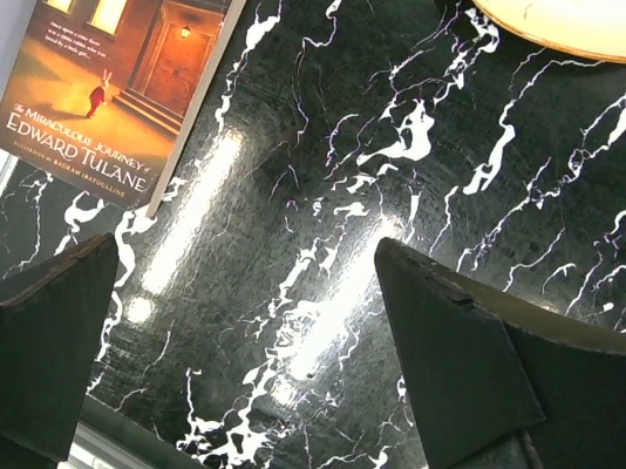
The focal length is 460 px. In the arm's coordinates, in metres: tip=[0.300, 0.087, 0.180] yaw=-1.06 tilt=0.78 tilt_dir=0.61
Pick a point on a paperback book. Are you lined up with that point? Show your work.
Paperback book: pixel (134, 35)
Going straight down, the gripper lands at: (273, 198)
Gap right in the image ≈ -0.091 m
Gap up in the image ≈ 0.107 m
Image right, in the arm's axes = (cos(yaw), sin(yaw)) = (cos(-1.06), sin(-1.06)) = (0.489, -0.872)
Image up, in the arm's axes = (-sin(yaw), cos(yaw)) = (0.872, 0.489)
Move = gap right · image right + gap up · image up = -0.091 · (0.489, -0.872) + 0.107 · (0.872, 0.489) = (0.049, 0.132) m
Target = tip + move = (0.300, 0.087) + (0.049, 0.132) = (0.349, 0.219) m
Distance to move = √(0.049² + 0.132²) = 0.141 m
Lined up (within 0.02 m)? 0.141 ≥ 0.02, so no
